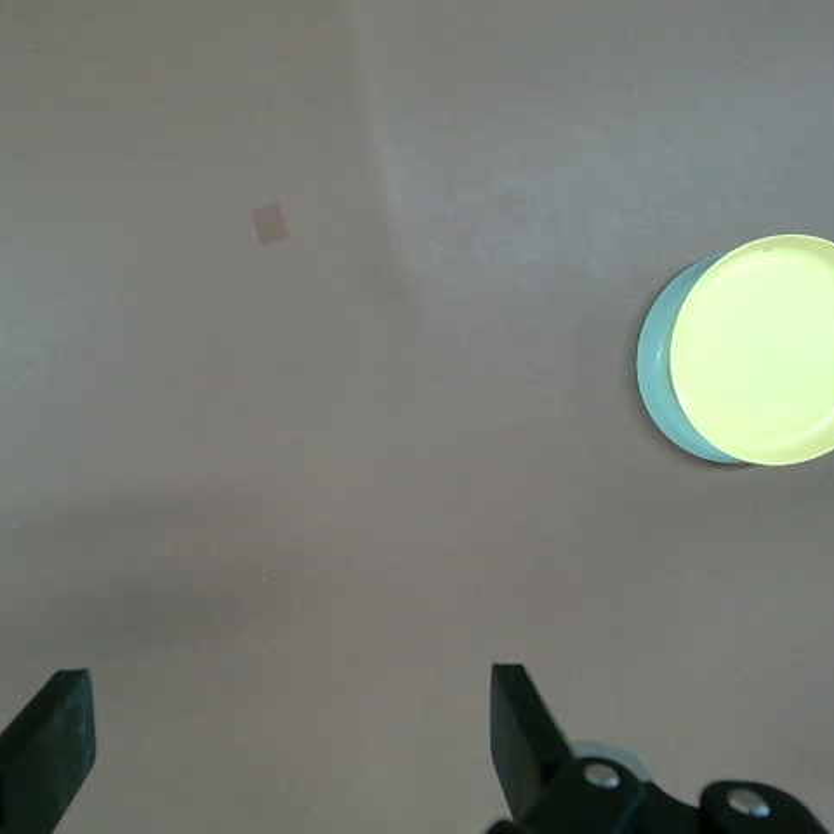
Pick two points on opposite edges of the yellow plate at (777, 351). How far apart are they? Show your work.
Actual span: about 18.3 cm
Edges: (778, 237), (778, 464)
Span in the image = 464 - 237 = 227 px
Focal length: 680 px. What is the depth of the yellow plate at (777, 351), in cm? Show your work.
Distance = focal length * actual span / span in the image = 680 * 18.3 / 227 = 54.8 cm
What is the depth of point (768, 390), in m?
0.559
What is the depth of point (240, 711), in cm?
61.2
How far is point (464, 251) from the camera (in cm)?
56.2
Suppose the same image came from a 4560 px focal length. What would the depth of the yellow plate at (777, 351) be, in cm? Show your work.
Distance = focal length * actual span / span in the image = 4560 * 18.3 / 227 = 367.6 cm
